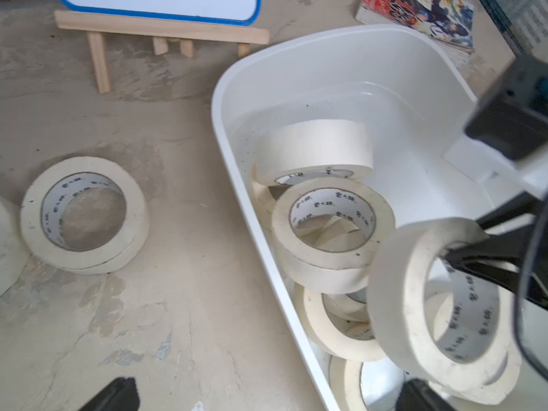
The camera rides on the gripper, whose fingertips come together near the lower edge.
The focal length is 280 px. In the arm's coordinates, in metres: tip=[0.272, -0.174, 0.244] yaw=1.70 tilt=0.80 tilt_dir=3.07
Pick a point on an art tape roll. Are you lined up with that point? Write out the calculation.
Art tape roll: pixel (326, 147)
Going straight down, the gripper lands at: (231, 349)
Error right in the image: about 0.065 m
Error up in the image: about 0.155 m
Image right, in the arm's axes = (cos(yaw), sin(yaw)) = (cos(1.70), sin(1.70)) = (-0.129, 0.992)
Image up, in the arm's axes = (-sin(yaw), cos(yaw)) = (-0.992, -0.129)
Move = error right * image right + error up * image up = 0.065 * (-0.129, 0.992) + 0.155 * (-0.992, -0.129) = (-0.162, 0.044) m
Goal = tip + move = (0.272, -0.174) + (-0.162, 0.044) = (0.110, -0.130) m
Length of the move = sqrt((-0.162)^2 + 0.044^2) = 0.168 m
Lined up (within 0.02 m)? 0.168 >= 0.02, so no
